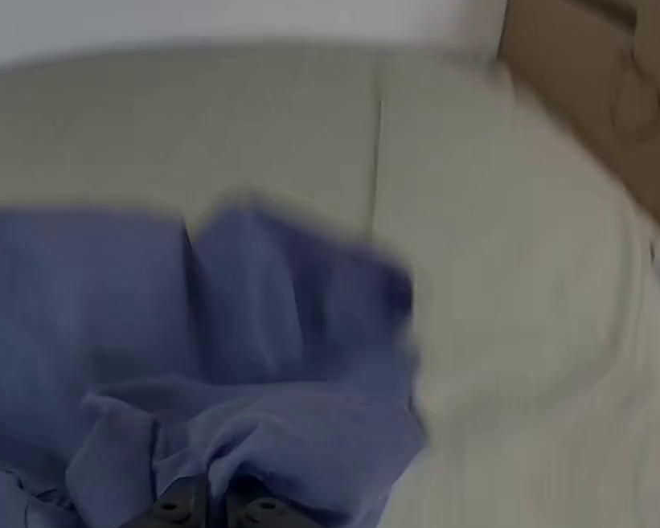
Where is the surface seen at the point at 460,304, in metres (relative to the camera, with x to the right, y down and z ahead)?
(0.102, 0.030, 0.350)

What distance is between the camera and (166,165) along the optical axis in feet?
1.47

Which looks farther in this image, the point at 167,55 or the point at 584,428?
the point at 167,55

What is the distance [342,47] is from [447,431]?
737 millimetres

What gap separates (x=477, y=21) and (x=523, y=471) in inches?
35.66

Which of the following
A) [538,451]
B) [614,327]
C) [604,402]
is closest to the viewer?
[538,451]

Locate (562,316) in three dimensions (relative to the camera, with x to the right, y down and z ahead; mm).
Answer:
(196, 39, 355)

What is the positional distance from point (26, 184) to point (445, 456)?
466mm

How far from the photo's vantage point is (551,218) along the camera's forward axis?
45.8cm

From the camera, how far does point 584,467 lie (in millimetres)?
259

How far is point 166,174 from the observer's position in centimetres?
43.6

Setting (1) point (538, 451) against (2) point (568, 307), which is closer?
(1) point (538, 451)

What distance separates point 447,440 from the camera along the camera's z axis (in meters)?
0.26

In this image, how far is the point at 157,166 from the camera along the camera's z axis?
17.52 inches

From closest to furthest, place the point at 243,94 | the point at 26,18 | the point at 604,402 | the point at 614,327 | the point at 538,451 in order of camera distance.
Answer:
the point at 538,451
the point at 604,402
the point at 614,327
the point at 243,94
the point at 26,18

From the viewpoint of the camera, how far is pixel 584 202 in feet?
1.64

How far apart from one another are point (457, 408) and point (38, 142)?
0.54 meters

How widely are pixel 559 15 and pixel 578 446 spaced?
2.343 feet

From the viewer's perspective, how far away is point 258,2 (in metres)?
0.80

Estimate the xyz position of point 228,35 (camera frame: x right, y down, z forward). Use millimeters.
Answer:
(-181, -463, 835)

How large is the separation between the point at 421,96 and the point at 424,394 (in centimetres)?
50.2

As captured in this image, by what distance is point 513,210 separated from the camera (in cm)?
45.7

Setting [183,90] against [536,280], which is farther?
[183,90]
